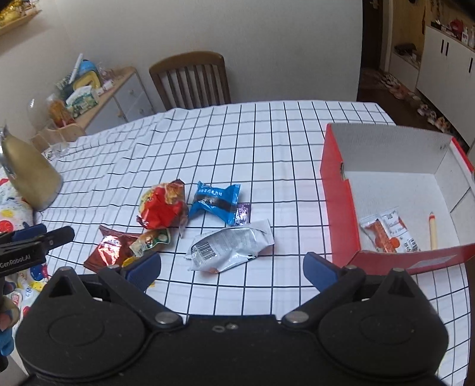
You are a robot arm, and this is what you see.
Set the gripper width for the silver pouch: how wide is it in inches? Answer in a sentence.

To fit around the silver pouch, the fingers should spread 2.3 inches.

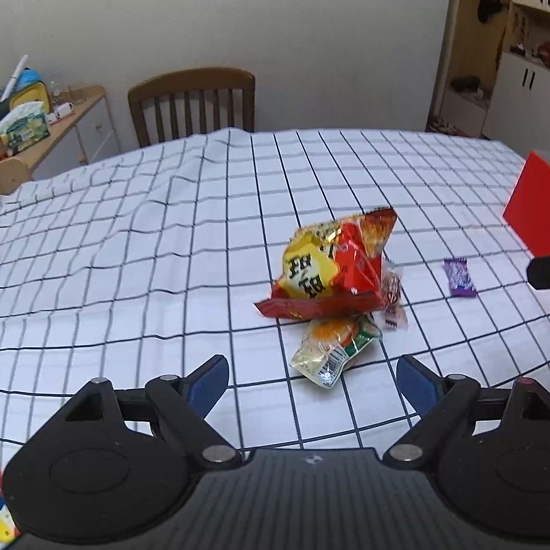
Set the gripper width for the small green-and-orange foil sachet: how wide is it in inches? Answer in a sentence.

To fit around the small green-and-orange foil sachet, the fingers should spread 2.1 inches.

